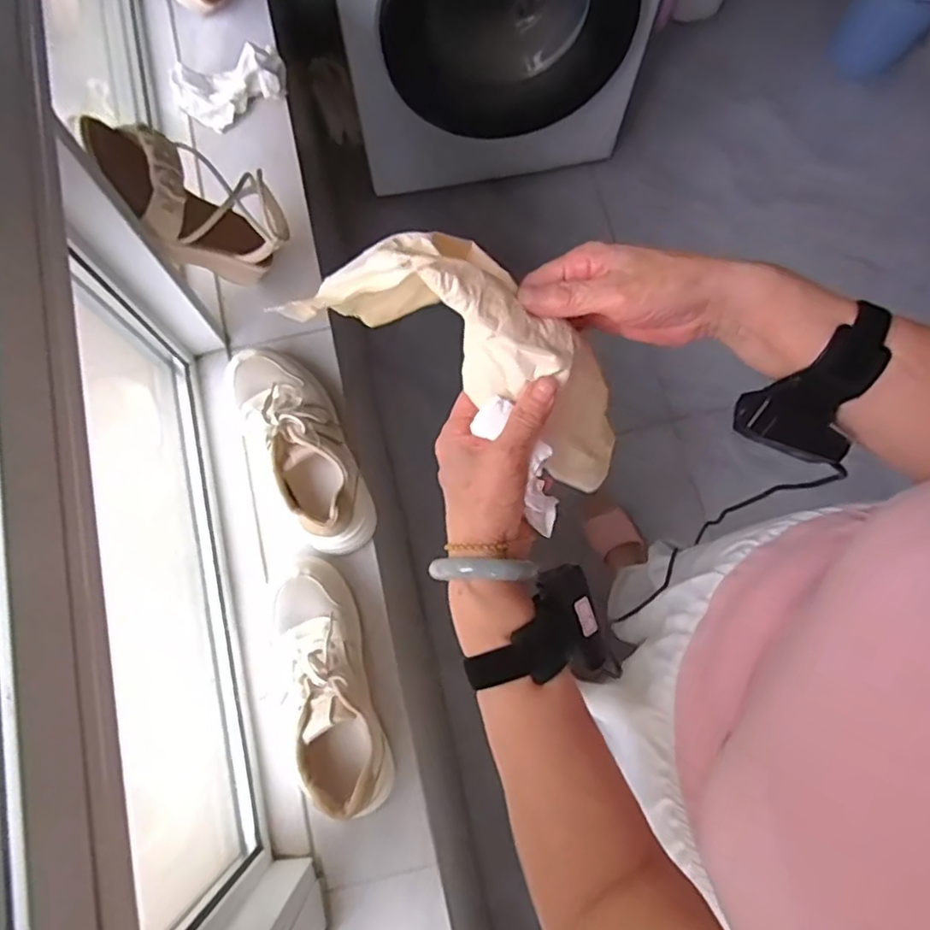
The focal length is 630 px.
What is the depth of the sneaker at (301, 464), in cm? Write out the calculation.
Edges: (252, 348), (360, 549)
Actual span across the line of sight ≈ 25.0 cm
Span in pixels = √((360 − 252)² + (549 − 348)²) = 228 px
Distance = focal length × actual span ÷ span in pixels = 630 × 25.0 ÷ 228 = 69.1 cm
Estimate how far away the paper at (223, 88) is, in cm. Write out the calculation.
Edges: (175, 101), (286, 69)
Actual span across the line of sight ≈ 15.0 cm
Span in pixels = √((286 − 175)² + (101 − 69)²) = 116 px
Distance = focal length × actual span ÷ span in pixels = 630 × 15.0 ÷ 116 = 81.5 cm
